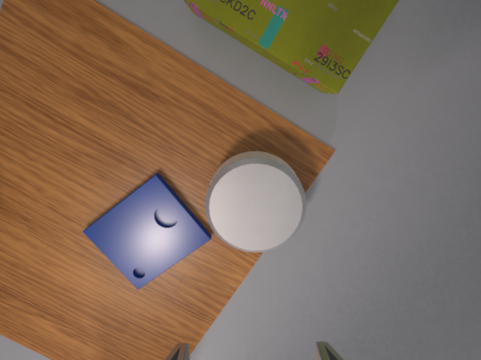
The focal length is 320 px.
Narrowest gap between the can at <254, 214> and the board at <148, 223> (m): 0.016
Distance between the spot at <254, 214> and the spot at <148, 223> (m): 0.105
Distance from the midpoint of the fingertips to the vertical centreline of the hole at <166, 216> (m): 0.079
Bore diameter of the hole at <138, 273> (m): 0.012
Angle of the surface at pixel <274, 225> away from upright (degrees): 90
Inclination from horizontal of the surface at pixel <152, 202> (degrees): 0
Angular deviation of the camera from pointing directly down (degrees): 16
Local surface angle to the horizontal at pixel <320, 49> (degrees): 0
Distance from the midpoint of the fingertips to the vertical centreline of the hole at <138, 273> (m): 0.133
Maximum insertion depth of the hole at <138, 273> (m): 0.005
